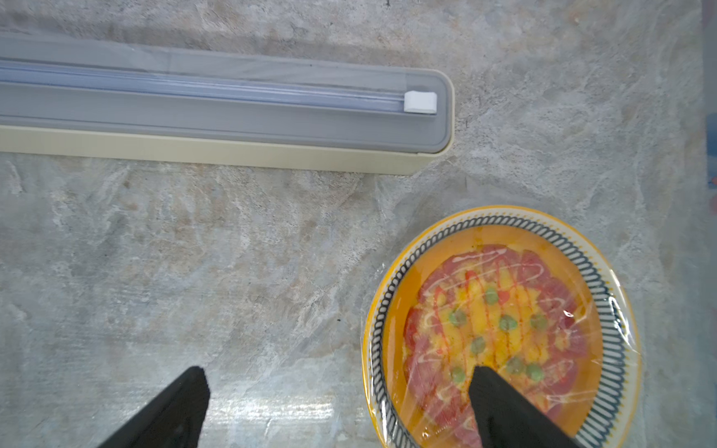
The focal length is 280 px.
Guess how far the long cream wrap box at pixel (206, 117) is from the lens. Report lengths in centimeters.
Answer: 16.5 cm
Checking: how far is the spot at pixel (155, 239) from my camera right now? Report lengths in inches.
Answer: 8.2 in
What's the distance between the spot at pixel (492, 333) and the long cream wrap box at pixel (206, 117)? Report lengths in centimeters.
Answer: 25.0 cm
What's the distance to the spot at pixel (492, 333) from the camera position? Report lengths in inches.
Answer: 8.8 in
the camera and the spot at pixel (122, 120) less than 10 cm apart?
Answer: no
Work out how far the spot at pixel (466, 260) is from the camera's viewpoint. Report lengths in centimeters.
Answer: 22.1 cm
